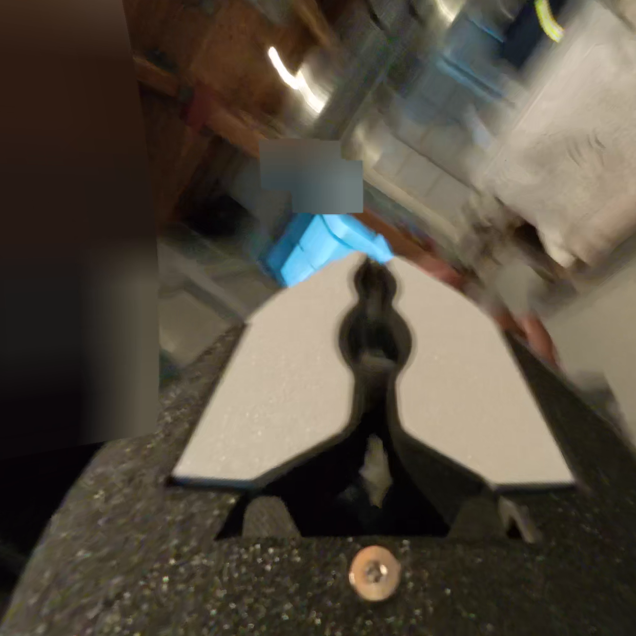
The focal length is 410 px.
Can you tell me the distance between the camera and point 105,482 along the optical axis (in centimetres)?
7.0

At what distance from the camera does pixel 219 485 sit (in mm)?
68

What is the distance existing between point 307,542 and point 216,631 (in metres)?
0.013

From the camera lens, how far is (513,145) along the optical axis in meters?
0.355

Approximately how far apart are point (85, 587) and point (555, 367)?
22.3 cm

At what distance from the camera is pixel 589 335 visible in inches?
10.66

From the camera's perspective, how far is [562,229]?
364 millimetres

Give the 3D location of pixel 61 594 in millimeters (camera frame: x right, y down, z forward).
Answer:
(-31, 34, 58)

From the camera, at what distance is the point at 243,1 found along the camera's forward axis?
293.7cm

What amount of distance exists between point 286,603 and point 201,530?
0.057 ft

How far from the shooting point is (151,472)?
70mm

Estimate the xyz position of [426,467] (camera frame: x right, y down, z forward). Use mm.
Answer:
(19, 25, 69)

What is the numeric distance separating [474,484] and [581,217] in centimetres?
37.5

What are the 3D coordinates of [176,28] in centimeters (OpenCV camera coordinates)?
(-103.3, -218.9, 312.7)

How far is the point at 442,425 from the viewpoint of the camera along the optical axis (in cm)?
7.2

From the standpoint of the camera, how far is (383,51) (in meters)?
4.597
